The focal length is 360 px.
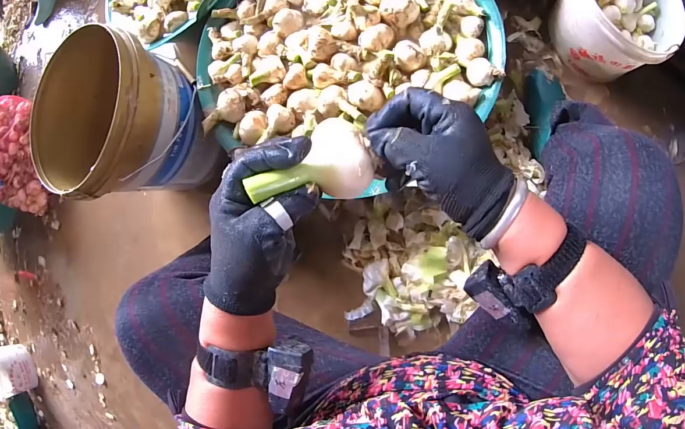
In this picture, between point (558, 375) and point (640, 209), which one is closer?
point (640, 209)

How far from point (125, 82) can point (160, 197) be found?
0.45 metres

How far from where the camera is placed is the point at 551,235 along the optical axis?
218 mm

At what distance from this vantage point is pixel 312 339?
439 mm

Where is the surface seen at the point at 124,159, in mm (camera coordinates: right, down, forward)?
(-329, -76, 465)

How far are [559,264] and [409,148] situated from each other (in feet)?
0.45

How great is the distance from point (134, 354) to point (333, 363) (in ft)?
0.76

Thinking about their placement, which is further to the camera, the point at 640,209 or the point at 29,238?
the point at 29,238

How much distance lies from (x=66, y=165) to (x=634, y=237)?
851 mm

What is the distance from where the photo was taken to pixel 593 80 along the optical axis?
23.34 inches

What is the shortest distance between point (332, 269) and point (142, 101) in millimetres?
485

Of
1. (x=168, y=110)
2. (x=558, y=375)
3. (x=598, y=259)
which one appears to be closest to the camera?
(x=598, y=259)

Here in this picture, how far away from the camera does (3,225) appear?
0.95 m

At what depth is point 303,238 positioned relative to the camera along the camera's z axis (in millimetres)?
759

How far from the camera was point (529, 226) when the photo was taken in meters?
0.22

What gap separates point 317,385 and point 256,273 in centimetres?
19.7

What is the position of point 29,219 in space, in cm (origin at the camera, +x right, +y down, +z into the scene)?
(-115.8, 5.3, 95.3)

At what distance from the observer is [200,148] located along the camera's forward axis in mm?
670

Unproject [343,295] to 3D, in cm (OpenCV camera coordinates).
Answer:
(0.3, 16.8, 72.6)

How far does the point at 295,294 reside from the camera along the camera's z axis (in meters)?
0.77

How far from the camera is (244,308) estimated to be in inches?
10.70

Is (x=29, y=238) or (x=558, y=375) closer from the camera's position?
(x=558, y=375)

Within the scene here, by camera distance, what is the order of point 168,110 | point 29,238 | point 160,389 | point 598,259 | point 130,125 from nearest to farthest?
point 598,259
point 160,389
point 130,125
point 168,110
point 29,238
